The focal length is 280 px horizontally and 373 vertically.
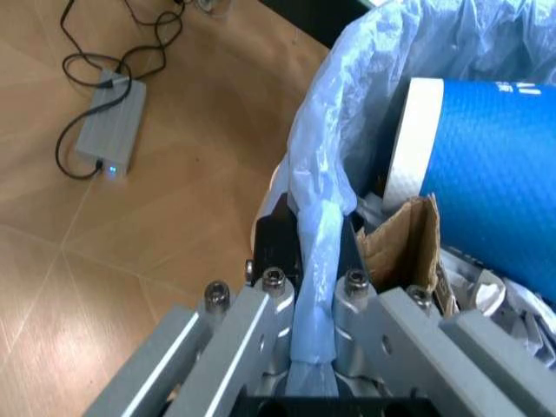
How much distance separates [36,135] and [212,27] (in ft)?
2.381

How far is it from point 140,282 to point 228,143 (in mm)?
476

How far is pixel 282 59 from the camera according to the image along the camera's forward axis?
1.334 meters

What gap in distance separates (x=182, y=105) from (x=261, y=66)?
415 millimetres

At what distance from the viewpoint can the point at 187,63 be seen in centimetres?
109.2

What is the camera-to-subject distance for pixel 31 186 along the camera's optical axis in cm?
74.9

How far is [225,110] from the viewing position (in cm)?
109.6

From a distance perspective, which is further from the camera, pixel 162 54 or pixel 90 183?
pixel 162 54

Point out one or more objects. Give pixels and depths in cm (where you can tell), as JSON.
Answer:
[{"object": "light-blue bag", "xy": [347, 140]}, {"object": "power brick", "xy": [111, 130], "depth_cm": 84.3}]

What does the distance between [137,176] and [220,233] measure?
0.286 metres

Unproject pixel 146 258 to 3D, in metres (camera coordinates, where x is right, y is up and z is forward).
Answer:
(-0.371, -0.106, 0.809)

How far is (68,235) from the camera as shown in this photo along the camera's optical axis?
745mm

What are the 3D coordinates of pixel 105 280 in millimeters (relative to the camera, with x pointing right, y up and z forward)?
(-454, -142, 749)

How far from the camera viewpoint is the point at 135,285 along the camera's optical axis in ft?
2.546

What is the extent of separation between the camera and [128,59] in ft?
3.243

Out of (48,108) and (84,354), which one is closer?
(84,354)

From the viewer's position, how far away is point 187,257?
0.857 m
